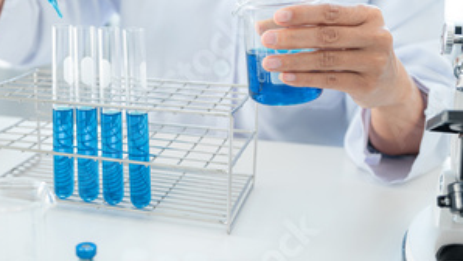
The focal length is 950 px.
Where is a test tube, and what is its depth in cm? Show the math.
Location: (137, 117)
Endpoints: (134, 30), (140, 207)
Size in pixels = √((140 - 134)² + (207 - 30)²) = 177 px
True size ≈ 14.8 cm
Distance = focal length · true size / size in pixels = 950 · 14.8 / 177 = 79.4 cm
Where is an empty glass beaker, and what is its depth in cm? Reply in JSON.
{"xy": [6, 240], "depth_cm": 67.7}
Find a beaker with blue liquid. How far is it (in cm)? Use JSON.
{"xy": [257, 52], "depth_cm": 74.4}
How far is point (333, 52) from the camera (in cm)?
74.5
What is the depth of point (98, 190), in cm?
80.6
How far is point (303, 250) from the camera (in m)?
0.737
